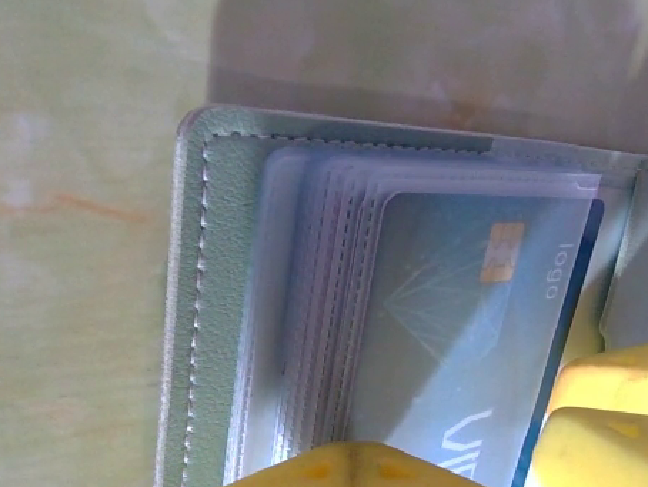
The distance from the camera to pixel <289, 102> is 8.4 centimetres.
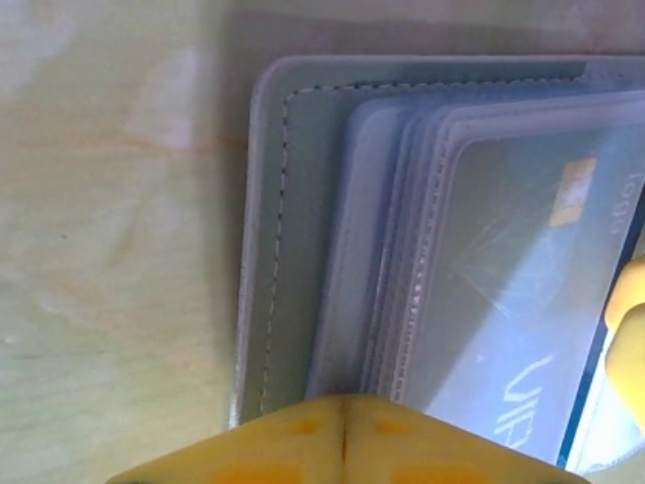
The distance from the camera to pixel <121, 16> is 6.1 centimetres.
